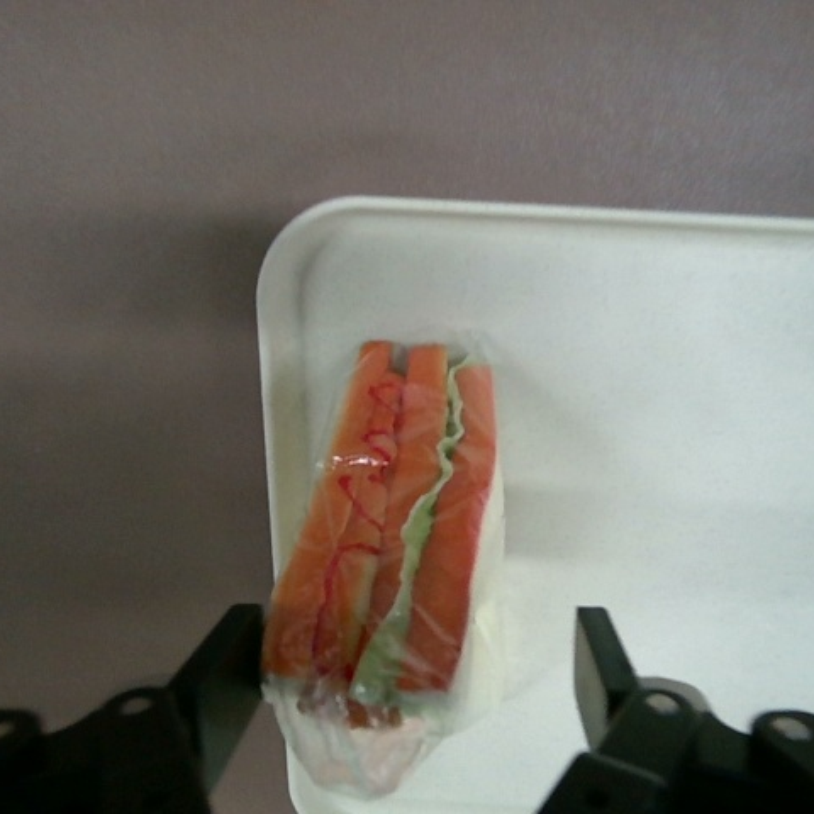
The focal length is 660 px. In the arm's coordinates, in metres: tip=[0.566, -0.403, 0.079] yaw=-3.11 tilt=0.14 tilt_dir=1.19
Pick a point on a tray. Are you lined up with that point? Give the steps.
Tray: at (740, 424)
Going straight down, the gripper lands at: (423, 626)
Offset right in the picture ≈ 0.101 m
Offset up in the picture ≈ 0.028 m
Picture right, in the arm's axes = (cos(yaw), sin(yaw)) = (cos(-3.11), sin(-3.11)) = (-1.000, -0.032)
Picture up, in the arm's axes = (-sin(yaw), cos(yaw)) = (0.032, -1.000)
Move = offset right × picture right + offset up × picture up = 0.101 × (-1.000, -0.032) + 0.028 × (0.032, -1.000) = (-0.100, -0.031) m
Target = tip + move = (0.566, -0.403) + (-0.100, -0.031) = (0.466, -0.434) m
Distance to move = √((-0.100)² + (-0.031)²) = 0.105 m
Lined up (within 0.02 m)? 0.105 ≥ 0.02, so no
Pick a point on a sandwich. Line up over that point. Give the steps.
Sandwich: at (392, 543)
Going straight down, the gripper lands at: (423, 626)
Offset right in the picture ≈ -0.006 m
Offset up in the picture ≈ 0.023 m
Picture right, in the arm's axes = (cos(yaw), sin(yaw)) = (cos(-3.11), sin(-3.11)) = (-1.000, -0.032)
Picture up, in the arm's axes = (-sin(yaw), cos(yaw)) = (0.032, -1.000)
Move = offset right × picture right + offset up × picture up = -0.006 × (-1.000, -0.032) + 0.023 × (0.032, -1.000) = (0.007, -0.023) m
Target = tip + move = (0.566, -0.403) + (0.007, -0.023) = (0.573, -0.426) m
Distance to move = √(0.007² + (-0.023)²) = 0.024 m
Lined up before moving (within 0.02 m)? 0.024 ≥ 0.02, so no
